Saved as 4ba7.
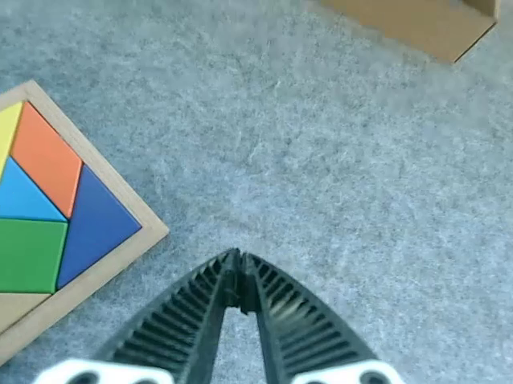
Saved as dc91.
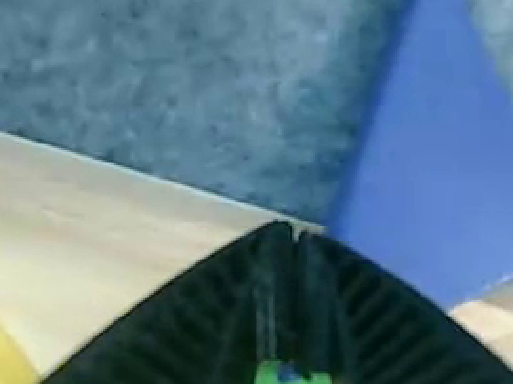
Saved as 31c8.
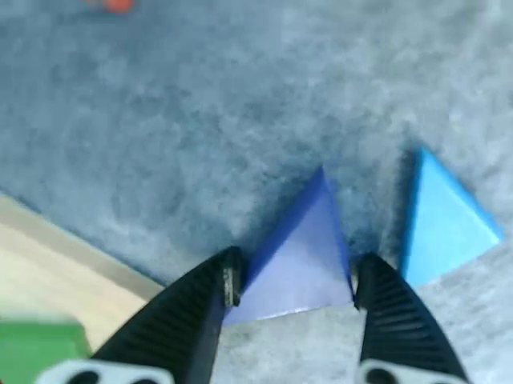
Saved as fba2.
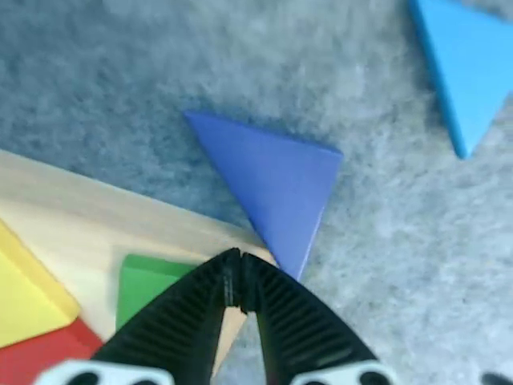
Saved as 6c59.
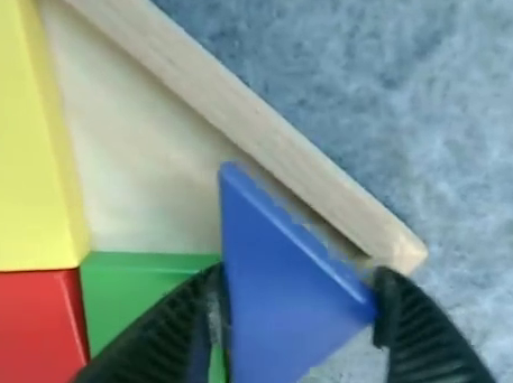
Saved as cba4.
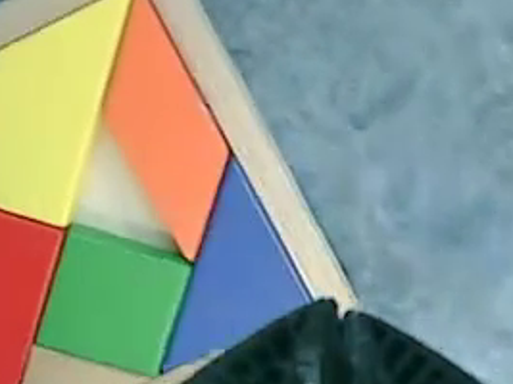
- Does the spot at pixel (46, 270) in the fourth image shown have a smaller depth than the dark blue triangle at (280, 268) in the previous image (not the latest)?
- No.
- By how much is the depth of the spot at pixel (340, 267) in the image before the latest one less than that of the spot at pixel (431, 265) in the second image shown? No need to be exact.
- 2cm.
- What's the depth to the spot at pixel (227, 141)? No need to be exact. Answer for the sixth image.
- 24cm.
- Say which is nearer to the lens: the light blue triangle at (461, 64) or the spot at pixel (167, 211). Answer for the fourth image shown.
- The light blue triangle at (461, 64).
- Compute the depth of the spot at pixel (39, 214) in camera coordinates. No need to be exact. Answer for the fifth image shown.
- 12cm.
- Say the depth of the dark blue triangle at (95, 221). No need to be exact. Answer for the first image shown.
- 19cm.
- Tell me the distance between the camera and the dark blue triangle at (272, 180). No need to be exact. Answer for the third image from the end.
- 11cm.
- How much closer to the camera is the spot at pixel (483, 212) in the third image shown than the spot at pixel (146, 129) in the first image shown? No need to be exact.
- 13cm.
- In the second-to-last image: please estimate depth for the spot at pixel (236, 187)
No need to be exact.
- 10cm.
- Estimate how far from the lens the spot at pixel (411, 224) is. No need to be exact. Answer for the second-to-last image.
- 12cm.
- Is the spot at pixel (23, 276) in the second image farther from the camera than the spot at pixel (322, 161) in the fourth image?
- Yes.
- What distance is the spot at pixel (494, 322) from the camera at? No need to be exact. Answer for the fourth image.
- 15cm.
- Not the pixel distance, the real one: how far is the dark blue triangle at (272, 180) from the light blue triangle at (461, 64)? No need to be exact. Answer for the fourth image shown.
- 6cm.
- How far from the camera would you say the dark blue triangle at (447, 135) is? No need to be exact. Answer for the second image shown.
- 12cm.
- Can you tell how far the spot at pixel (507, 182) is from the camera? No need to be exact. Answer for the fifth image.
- 12cm.
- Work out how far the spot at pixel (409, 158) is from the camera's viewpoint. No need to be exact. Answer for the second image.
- 13cm.
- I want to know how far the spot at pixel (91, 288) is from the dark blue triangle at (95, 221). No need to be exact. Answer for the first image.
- 3cm.
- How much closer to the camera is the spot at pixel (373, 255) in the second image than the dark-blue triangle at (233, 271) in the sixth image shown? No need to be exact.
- 12cm.
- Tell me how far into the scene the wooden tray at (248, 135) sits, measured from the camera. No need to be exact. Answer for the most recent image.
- 24cm.
